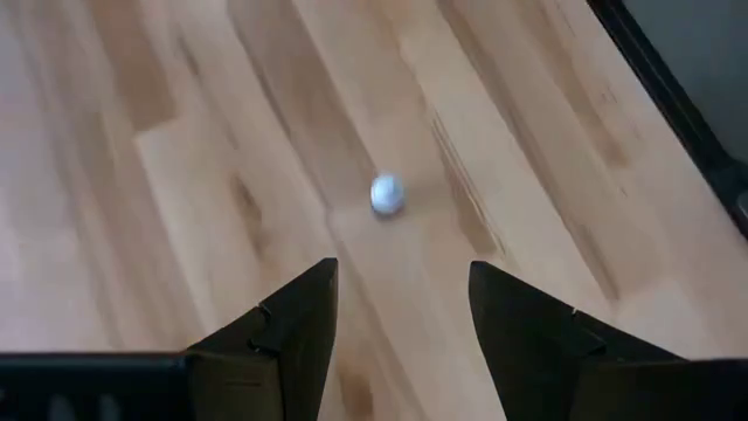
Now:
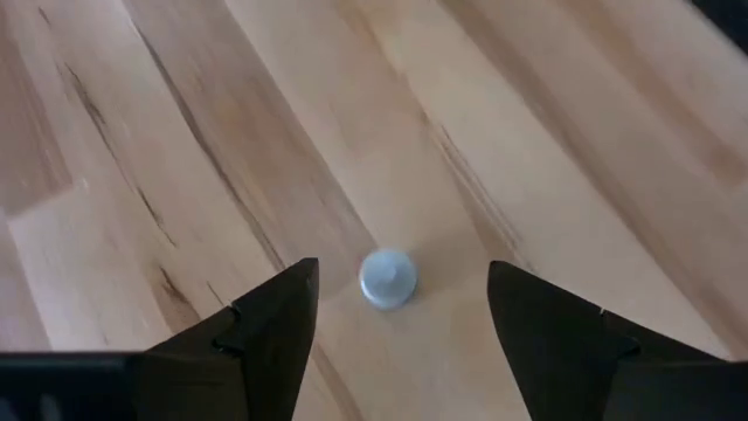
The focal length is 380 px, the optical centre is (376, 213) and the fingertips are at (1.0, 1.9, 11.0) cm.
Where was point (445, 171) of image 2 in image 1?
[433, 140]
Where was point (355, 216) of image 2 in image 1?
[368, 158]
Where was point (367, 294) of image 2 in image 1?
[374, 201]
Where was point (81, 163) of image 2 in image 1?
[184, 102]
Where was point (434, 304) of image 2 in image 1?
[415, 223]
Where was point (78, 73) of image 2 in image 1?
[183, 37]
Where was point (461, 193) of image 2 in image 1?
[441, 155]
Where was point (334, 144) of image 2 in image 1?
[360, 109]
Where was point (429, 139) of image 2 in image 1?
[424, 118]
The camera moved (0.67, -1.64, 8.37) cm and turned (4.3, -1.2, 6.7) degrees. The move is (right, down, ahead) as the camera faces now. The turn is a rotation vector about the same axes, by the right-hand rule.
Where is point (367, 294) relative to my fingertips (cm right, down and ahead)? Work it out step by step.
Match in image 1: (374, 201)
Lens distortion: small
Corrected for the turn = (374, 201) rotated by (-4.3, 1.2, -6.7) degrees = (382, 229)
Disparity in y = 229 - 294 = -65 px
Pixels from centre = 229 - 213 = 16 px
Depth = (focal length · move down - pixels from centre · move ahead) / disparity = (380 · (-1.64) - 16 · 8.37) / (-65) = (-623.2 - 133.92) / (-65) = -757.12 / (-65) = 11.6 cm
Right of the camera = (x - centre x) · depth / focal length = (367 - 376) · 11.6 / 380 = -0.3 cm
Down from the camera = (y - centre y) · depth / focal length = (294 - 213) · 11.6 / 380 = 2.5 cm
Offset = (right, down, depth) - fingertips = (-0.3, 2.5, 11.6) - (1.0, 1.9, 11.0) = (-1.3, 0.6, 0.6) cm
Between the fingers? yes
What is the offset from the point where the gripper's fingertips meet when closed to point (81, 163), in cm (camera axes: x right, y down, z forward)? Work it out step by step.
Match in image 1: (184, 102)
Lens distortion: small
Corrected for the turn = (184, 102) rotated by (-4.3, 1.2, -6.7) degrees = (187, 155)
Disparity in x = 187 - 81 = 106 px
Pixels from centre = 187 - 376 = -189 px
Depth = (focal length · move right - pixels from centre · move ahead) / disparity = (380 · 0.67 - (-189) · 8.37) / 106 = (254.6 - (-1581.93)) / 106 = 1836.53 / 106 = 17.3 cm
Right of the camera ≈ -13.6 cm
Down from the camera ≈ -2.4 cm
Offset = (right, down, depth) - fingertips = (-13.6, -2.4, 17.3) - (1.0, 1.9, 11.0) = (-14.6, -4.3, 6.3) cm
Between the fingers? no
